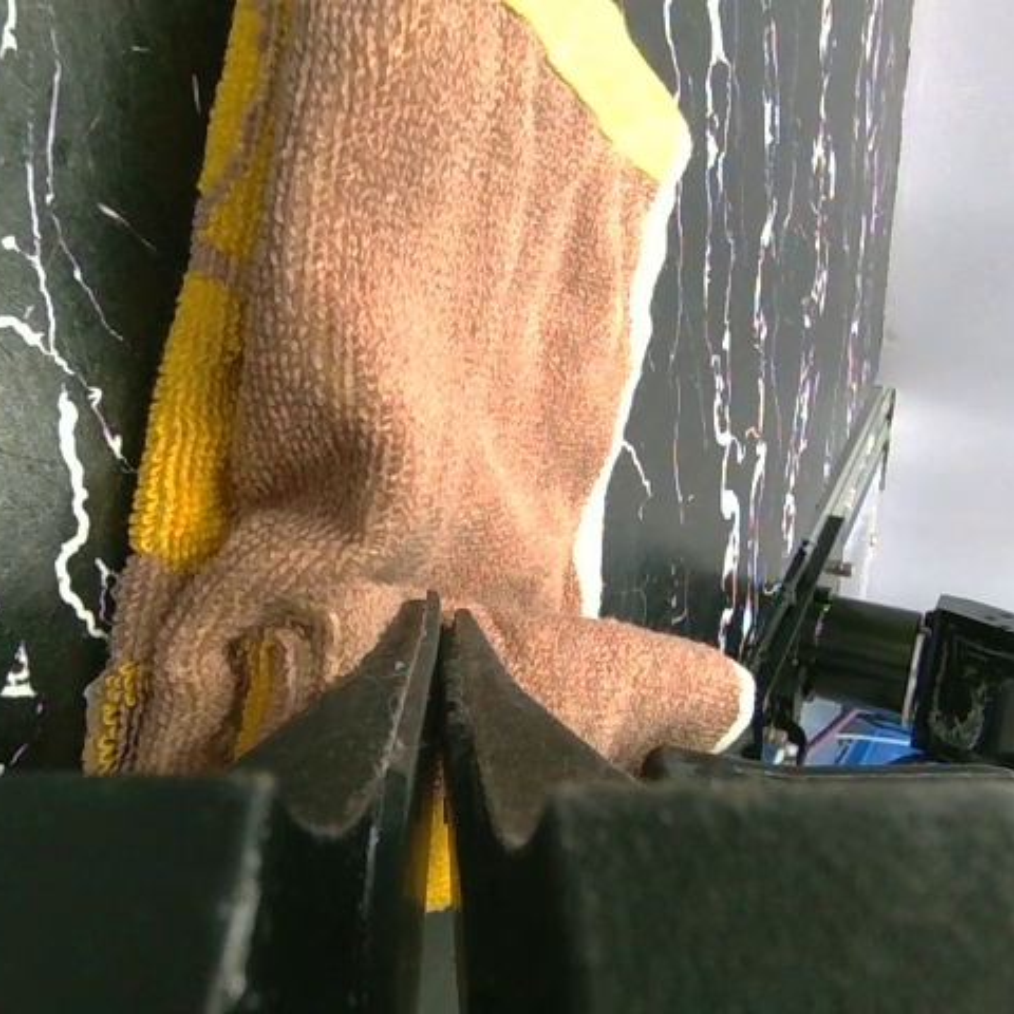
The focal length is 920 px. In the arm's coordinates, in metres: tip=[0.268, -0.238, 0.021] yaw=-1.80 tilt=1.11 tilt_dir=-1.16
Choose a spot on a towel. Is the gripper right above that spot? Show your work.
Towel: at (451, 146)
Going straight down, the gripper lands at: (358, 611)
Gap right in the picture ≈ -0.004 m
Gap up in the picture ≈ 0.073 m
Picture right, in the arm's axes = (cos(yaw), sin(yaw)) = (cos(-1.80), sin(-1.80)) = (-0.227, -0.974)
Picture up, in the arm's axes = (-sin(yaw), cos(yaw)) = (0.974, -0.227)
Move = gap right × picture right + gap up × picture up = -0.004 × (-0.227, -0.974) + 0.073 × (0.974, -0.227) = (0.072, -0.013) m
New position = tip + move = (0.268, -0.238) + (0.072, -0.013) = (0.340, -0.251) m
Length of the move = √(0.072² + (-0.013)²) = 0.073 m
Lined up (within 0.02 m)? 0.073 ≥ 0.02, so no
